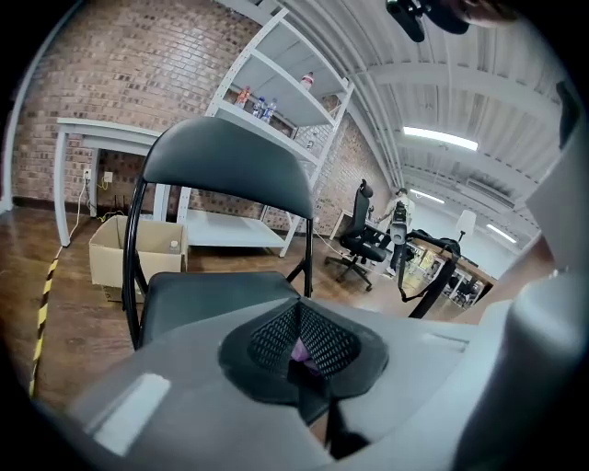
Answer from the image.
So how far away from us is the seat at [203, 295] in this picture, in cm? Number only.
25.5
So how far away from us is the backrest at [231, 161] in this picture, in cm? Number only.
27.5
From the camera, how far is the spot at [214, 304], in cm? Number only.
25.0
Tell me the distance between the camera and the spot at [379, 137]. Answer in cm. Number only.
242.9
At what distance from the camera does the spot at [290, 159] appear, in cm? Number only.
38.1
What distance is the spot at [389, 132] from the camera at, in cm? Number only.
210.1
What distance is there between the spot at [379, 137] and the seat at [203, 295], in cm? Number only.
373.0
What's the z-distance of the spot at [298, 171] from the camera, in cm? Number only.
39.8
